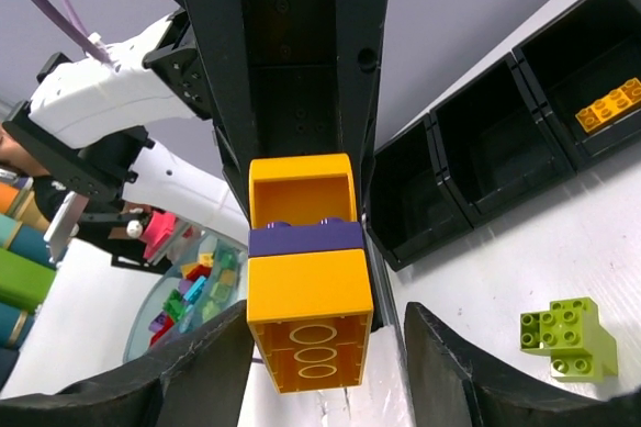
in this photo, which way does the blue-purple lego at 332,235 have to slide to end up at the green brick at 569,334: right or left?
right
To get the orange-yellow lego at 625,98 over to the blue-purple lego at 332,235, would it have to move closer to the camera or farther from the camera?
closer
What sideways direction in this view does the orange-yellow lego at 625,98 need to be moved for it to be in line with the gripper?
left
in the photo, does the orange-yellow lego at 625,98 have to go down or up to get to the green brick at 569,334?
down
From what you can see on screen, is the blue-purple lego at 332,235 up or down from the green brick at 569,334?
up
